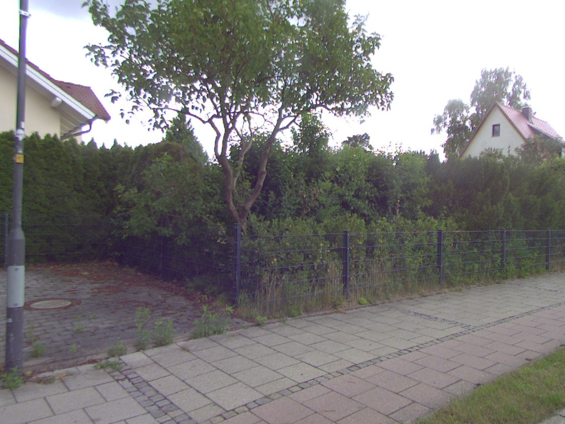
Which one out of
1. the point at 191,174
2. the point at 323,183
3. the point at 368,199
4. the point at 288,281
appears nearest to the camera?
the point at 288,281

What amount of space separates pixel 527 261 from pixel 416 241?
373 cm

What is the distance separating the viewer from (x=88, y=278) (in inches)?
320

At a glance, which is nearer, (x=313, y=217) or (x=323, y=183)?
(x=313, y=217)

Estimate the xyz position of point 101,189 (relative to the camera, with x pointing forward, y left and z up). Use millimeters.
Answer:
(10517, 4222, 501)

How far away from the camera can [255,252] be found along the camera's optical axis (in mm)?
6473

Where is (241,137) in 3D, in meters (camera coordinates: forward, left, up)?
(8.26, 0.76, 1.33)

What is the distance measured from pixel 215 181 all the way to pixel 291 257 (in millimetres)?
2580

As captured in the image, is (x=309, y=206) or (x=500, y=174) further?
(x=500, y=174)

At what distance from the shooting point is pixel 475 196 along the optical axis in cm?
1109

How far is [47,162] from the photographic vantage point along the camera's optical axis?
9.86 m

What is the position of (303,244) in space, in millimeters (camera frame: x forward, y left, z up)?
(7761, -373, -542)

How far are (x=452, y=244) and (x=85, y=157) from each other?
8.59 metres

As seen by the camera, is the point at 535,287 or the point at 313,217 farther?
the point at 535,287

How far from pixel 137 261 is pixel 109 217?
1.78 meters

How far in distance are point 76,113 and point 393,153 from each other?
10606 mm

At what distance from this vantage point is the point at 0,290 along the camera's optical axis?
6.80 metres

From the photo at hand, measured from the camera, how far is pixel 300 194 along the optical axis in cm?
780

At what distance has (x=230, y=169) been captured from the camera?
8202 millimetres

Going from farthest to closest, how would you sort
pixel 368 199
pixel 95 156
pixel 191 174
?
pixel 95 156
pixel 368 199
pixel 191 174

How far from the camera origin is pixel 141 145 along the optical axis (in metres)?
10.4

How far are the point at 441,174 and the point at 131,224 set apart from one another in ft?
25.2

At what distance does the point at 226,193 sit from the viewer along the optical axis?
323 inches
